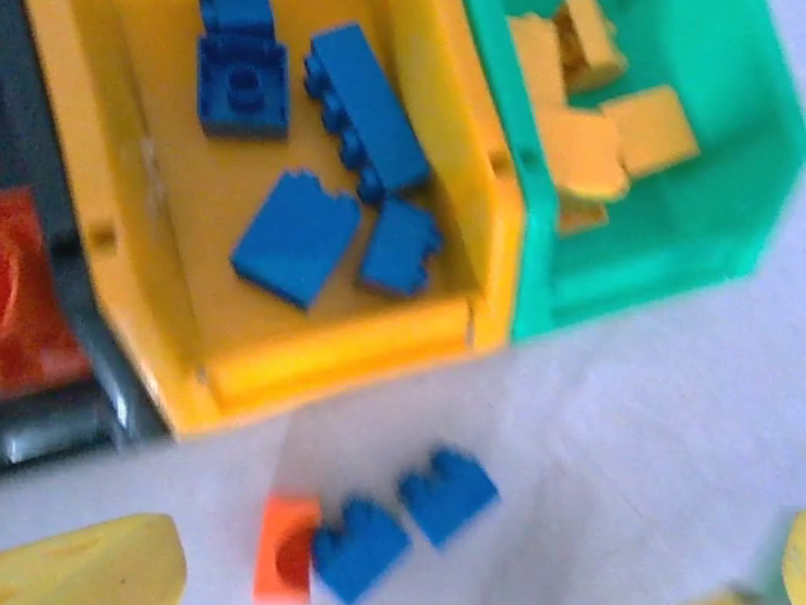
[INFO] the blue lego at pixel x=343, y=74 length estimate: 0.069m
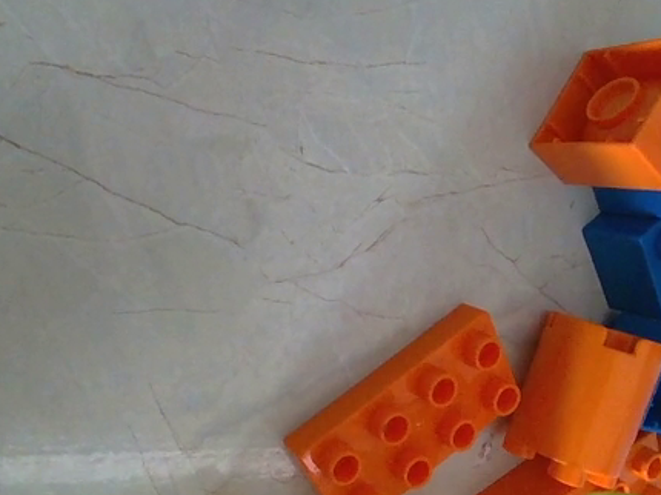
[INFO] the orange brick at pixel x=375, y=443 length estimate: 0.060m
